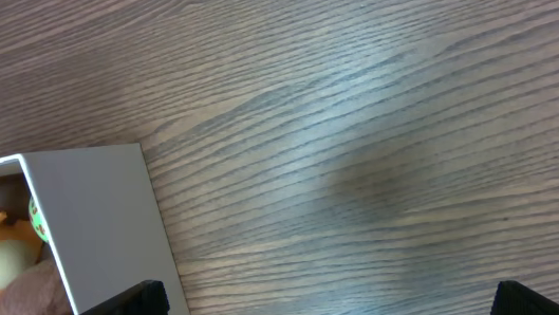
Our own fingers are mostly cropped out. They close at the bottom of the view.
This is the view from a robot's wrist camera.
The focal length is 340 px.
The gripper's remaining advance to be level with the box @ column 89, row 183 is 13.1 cm.
The gap from the gripper tips to the yellow toy @ column 16, row 244 is around 29.9 cm.
The horizontal offset in the image from the tool tip to the box @ column 89, row 183 is 15.8 cm to the left.
